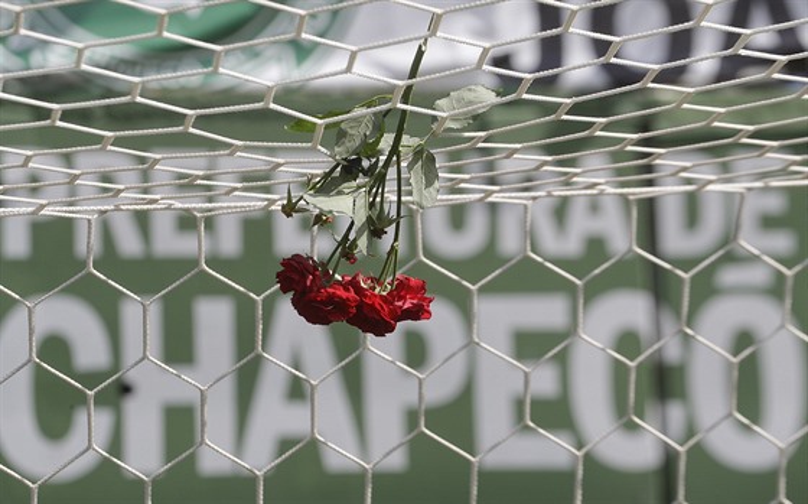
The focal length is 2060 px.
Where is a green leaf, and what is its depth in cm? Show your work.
Pixel: (312, 126)
Edge pixels: (287, 129), (349, 111)
Apparent size = √((349 − 287)² + (129 − 111)²) = 65 px
Actual size ≈ 6.9 cm
Depth = focal length × actual size / apparent size = 2060 × 6.9 / 65 = 218.7 cm
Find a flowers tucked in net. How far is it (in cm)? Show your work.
Pixel: (370, 208)
Edge pixels: (326, 324), (424, 41)
Apparent size = √((424 − 326)² + (324 − 41)²) = 299 px
Actual size ≈ 31.2 cm
Depth = focal length × actual size / apparent size = 2060 × 31.2 / 299 = 215.0 cm
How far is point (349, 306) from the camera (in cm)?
204.3
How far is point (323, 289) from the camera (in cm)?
206.5
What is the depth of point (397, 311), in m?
2.07
